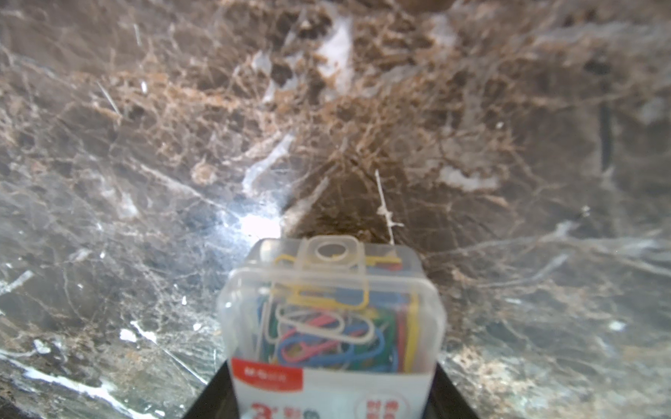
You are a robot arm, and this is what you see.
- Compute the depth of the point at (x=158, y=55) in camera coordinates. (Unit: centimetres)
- ~6.8 cm
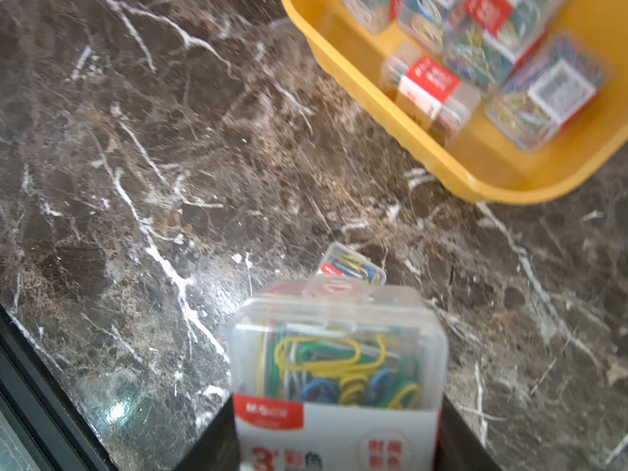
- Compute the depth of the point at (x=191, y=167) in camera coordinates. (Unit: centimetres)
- ~27.0 cm
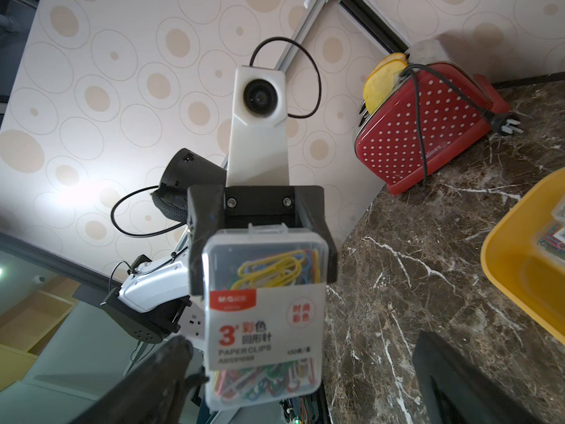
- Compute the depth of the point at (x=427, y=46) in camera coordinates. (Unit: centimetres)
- ~46.5 cm
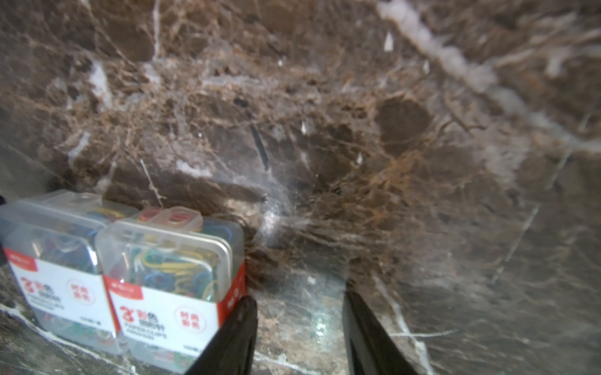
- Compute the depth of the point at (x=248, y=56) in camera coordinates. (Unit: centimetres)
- ~6.9 cm
